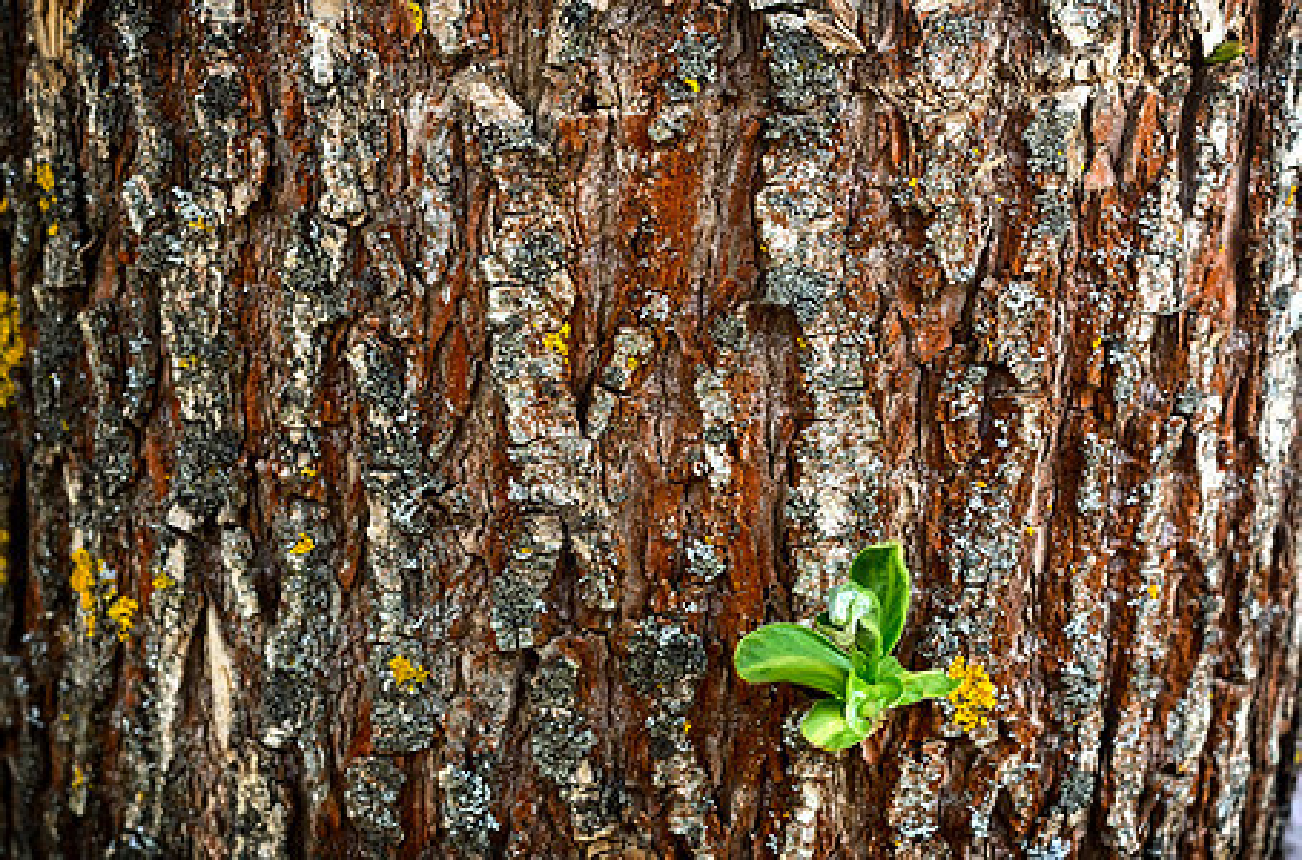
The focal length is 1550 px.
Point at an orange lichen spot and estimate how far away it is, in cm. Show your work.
Location: (84, 586)
Opposite edges: (81, 548), (90, 637)
Apparent span = √((90 - 81)² + (637 - 548)²) = 89 px
Real span ≈ 2.6 cm
Depth = focal length · real span / apparent span = 1550 · 2.6 / 89 = 45.3 cm
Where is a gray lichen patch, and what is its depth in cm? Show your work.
Location: (526, 583)
Opposite edges: (506, 649), (546, 517)
Apparent span = √((546 - 506)² + (649 - 517)²) = 138 px
Real span ≈ 3.7 cm
Depth = focal length · real span / apparent span = 1550 · 3.7 / 138 = 41.6 cm
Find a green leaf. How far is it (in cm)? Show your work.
Location: (792, 660)
Opposite edges: (738, 649), (847, 669)
Apparent span = √((847 - 738)² + (669 - 649)²) = 111 px
Real span ≈ 2.8 cm
Depth = focal length · real span / apparent span = 1550 · 2.8 / 111 = 39.1 cm
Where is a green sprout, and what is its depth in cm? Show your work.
Location: (847, 655)
Opposite edges: (801, 732), (907, 569)
Apparent span = √((907 - 801)² + (732 - 569)²) = 194 px
Real span ≈ 4.9 cm
Depth = focal length · real span / apparent span = 1550 · 4.9 / 194 = 39.1 cm
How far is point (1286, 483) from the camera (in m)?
0.458
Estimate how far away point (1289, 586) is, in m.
0.467
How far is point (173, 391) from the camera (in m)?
0.427
